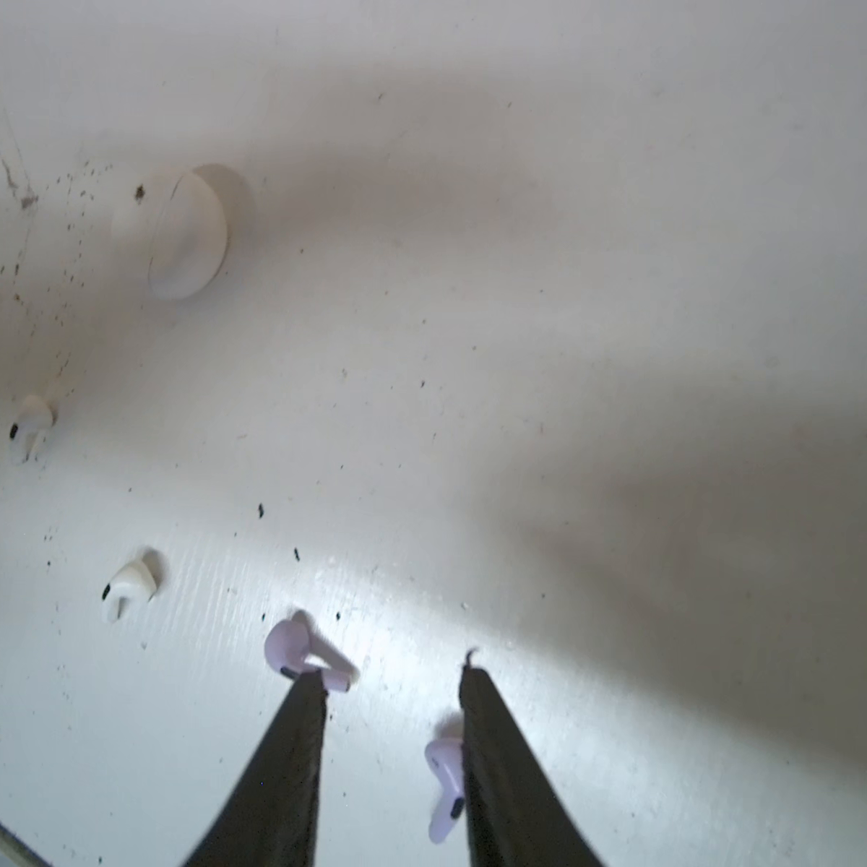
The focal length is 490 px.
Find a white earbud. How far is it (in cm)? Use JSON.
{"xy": [32, 423], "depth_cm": 21.5}
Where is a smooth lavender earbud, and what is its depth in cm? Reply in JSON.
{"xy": [442, 751], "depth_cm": 14.8}
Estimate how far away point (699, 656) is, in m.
0.138
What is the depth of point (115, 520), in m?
0.209
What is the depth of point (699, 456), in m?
0.141
